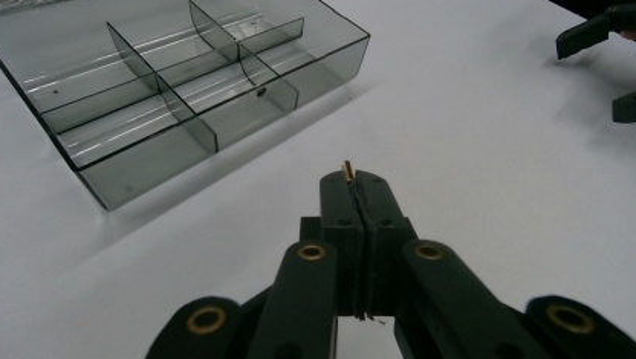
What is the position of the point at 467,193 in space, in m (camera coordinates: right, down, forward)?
(0.095, 0.009, 0.212)

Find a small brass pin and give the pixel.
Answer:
(347, 170)

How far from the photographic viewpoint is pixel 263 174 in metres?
0.196

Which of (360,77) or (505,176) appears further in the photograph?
(360,77)

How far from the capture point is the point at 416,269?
66 mm

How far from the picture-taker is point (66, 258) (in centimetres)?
15.2

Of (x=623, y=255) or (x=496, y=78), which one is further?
(x=496, y=78)

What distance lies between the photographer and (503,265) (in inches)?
7.32

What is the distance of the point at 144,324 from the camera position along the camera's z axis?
142 mm

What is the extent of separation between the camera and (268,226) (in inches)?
6.99

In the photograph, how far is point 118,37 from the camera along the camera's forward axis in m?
0.206

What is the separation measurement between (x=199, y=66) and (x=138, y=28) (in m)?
0.060

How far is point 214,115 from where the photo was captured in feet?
0.531

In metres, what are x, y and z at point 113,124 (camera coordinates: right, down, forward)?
(-0.120, -0.032, 0.193)

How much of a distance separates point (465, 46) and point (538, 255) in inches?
8.26

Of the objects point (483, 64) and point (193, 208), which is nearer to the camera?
point (193, 208)

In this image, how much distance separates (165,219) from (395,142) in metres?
0.150

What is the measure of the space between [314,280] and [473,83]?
27.5 centimetres
